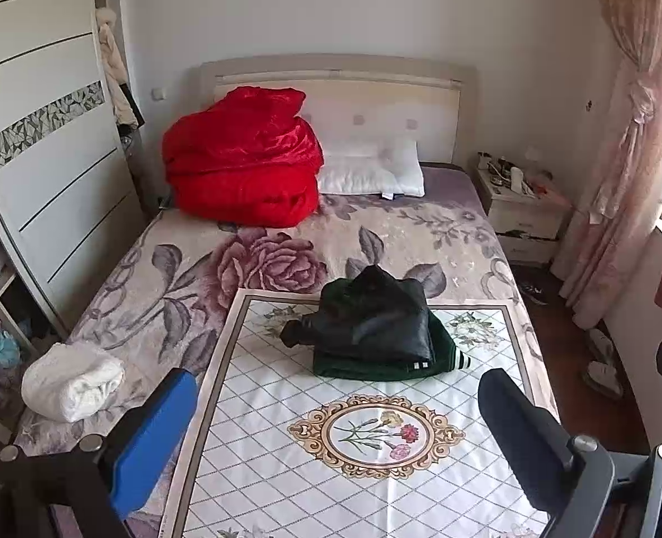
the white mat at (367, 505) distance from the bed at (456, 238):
94.4 cm
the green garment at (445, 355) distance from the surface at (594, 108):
151.6 cm
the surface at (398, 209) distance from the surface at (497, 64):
90.3 cm
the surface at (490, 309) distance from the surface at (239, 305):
74.3 cm
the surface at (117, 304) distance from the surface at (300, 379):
66.5 cm
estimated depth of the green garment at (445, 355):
76.8 cm
